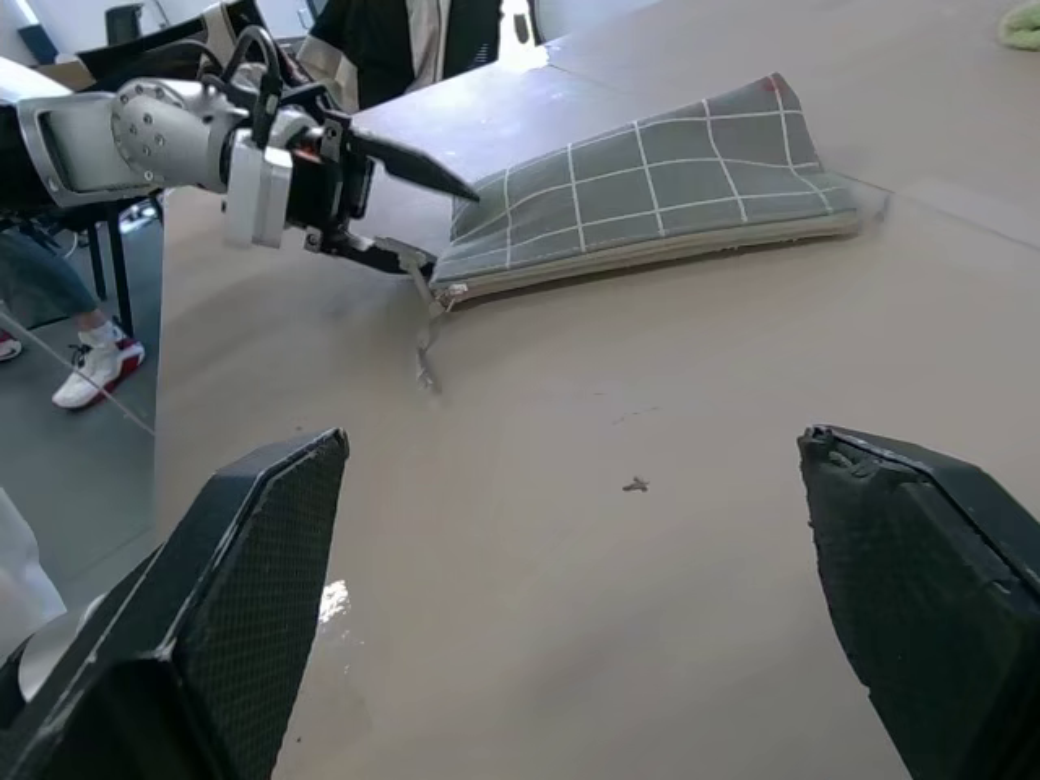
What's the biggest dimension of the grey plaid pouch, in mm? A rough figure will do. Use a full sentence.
The object referred to as the grey plaid pouch is roughly 193 millimetres long.

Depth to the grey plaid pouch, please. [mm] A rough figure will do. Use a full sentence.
From the lens, the grey plaid pouch is about 318 millimetres away.

